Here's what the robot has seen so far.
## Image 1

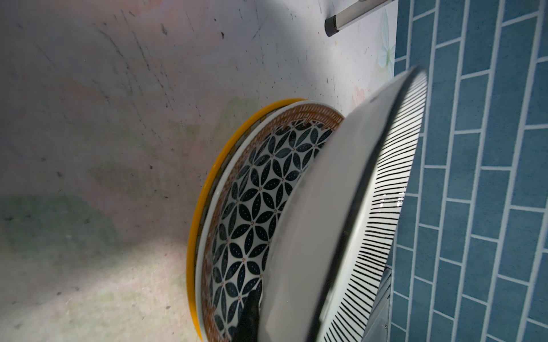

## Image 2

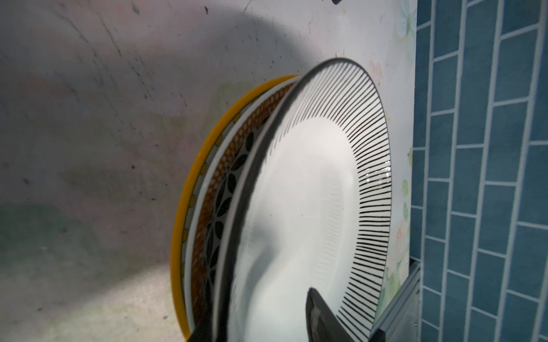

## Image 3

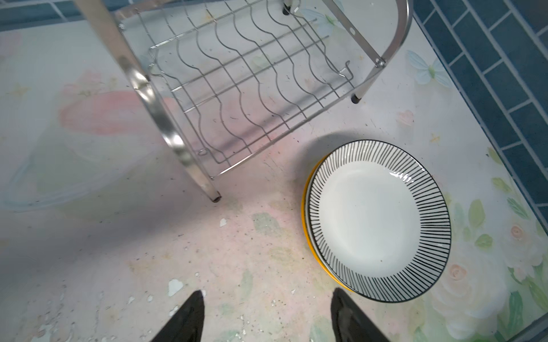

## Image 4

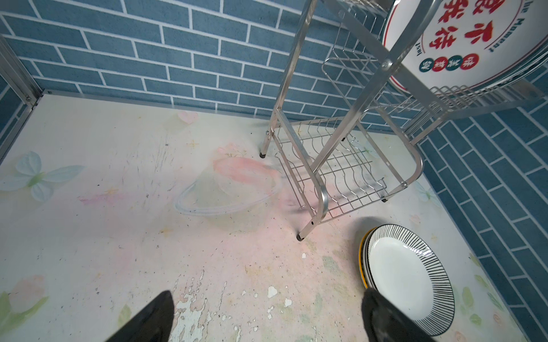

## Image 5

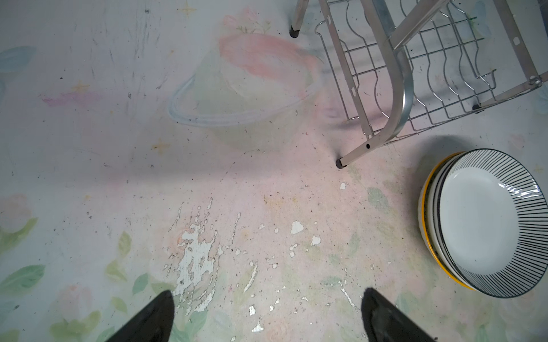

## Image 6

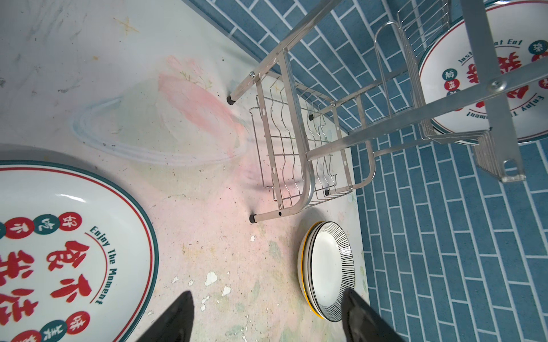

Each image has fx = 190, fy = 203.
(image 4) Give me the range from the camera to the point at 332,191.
52.6 cm
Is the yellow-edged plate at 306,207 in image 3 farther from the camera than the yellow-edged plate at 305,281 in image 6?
No
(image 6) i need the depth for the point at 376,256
74.0 cm
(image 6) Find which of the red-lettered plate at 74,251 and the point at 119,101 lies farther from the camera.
The point at 119,101
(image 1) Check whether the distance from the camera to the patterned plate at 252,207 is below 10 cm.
No
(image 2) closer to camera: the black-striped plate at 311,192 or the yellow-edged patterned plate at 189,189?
The yellow-edged patterned plate
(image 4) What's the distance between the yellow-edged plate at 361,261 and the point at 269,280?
19.8 cm
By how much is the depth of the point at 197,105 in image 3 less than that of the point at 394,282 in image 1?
19.8 cm
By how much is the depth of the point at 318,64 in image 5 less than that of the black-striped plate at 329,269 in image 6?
16.1 cm
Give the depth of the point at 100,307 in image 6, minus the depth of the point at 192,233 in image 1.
10.8 cm
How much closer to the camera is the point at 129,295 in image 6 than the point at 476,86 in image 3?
19.3 cm
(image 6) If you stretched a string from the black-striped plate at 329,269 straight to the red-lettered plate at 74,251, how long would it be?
48.4 cm
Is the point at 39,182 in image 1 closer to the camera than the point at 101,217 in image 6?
Yes
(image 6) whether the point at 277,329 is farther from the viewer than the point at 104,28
Yes
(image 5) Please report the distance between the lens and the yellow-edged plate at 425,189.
29.4 cm
